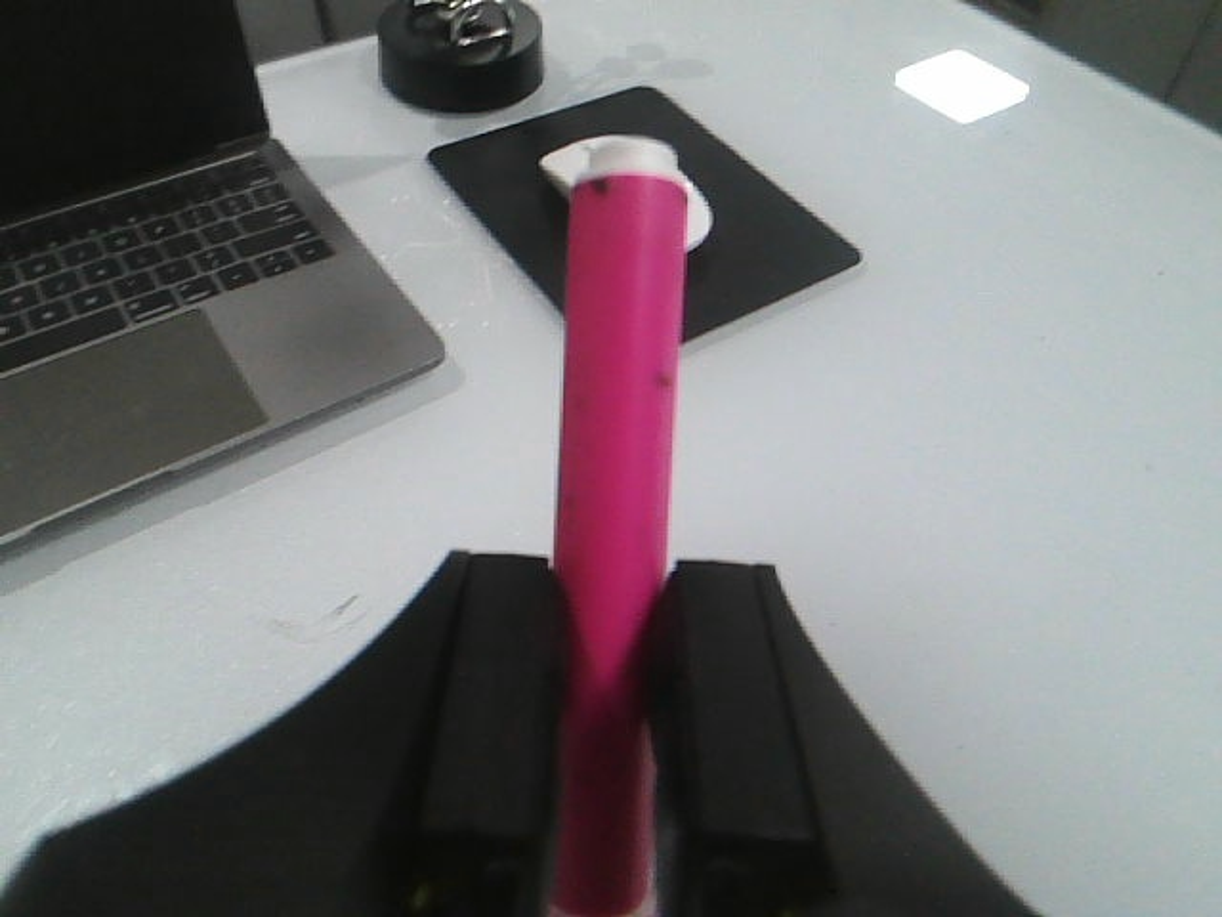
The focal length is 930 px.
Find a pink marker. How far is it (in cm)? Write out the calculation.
Position in the image: (631, 201)
Edges: (556, 524), (666, 529)
Apparent size = √((666 - 556)² + (529 - 524)²) = 110 px
Real size ≈ 1.4 cm
Distance from the camera = focal length · real size / apparent size = 930 · 1.4 / 110 = 11.8 cm
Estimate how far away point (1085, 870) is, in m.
0.302
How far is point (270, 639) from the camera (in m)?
0.341
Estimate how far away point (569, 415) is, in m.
0.115
